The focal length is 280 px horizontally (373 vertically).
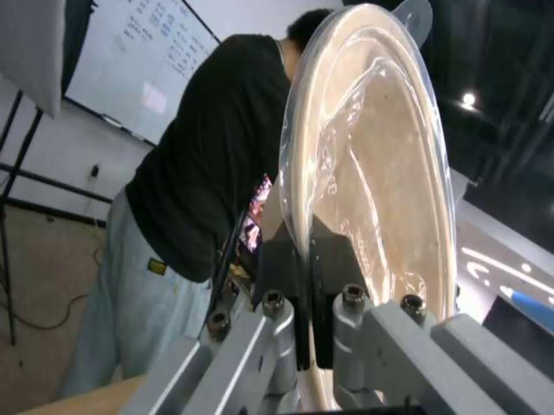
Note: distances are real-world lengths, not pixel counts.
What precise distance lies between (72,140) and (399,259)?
2709 mm

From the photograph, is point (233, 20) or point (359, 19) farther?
point (233, 20)

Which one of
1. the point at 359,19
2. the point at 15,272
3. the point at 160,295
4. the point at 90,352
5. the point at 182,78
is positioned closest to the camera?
the point at 359,19

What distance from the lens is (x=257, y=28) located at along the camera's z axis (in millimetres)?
2681

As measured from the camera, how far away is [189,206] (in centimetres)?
76.2

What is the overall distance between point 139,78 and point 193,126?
6.047ft

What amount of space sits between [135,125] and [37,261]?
3.324ft

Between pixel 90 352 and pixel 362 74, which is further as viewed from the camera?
pixel 90 352

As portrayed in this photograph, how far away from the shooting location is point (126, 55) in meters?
2.095

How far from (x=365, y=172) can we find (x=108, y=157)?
2770mm

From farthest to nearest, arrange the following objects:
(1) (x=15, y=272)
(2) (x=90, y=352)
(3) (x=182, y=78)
1. (3) (x=182, y=78)
2. (1) (x=15, y=272)
3. (2) (x=90, y=352)

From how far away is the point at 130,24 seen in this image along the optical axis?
2.036 metres

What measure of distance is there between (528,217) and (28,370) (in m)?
6.207

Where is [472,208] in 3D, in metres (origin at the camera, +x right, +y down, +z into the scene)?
(3.444, -0.059, 4.955)

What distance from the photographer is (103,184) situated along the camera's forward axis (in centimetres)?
252.8

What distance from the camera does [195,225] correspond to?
784mm

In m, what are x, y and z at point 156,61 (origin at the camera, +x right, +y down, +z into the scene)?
(-0.979, -0.918, 2.250)

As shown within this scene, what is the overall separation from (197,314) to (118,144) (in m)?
2.108

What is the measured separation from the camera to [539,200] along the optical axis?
14.258ft

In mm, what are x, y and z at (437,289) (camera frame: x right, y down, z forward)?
(118, 42, 208)

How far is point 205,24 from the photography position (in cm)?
238.4

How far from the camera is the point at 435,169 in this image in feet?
0.674
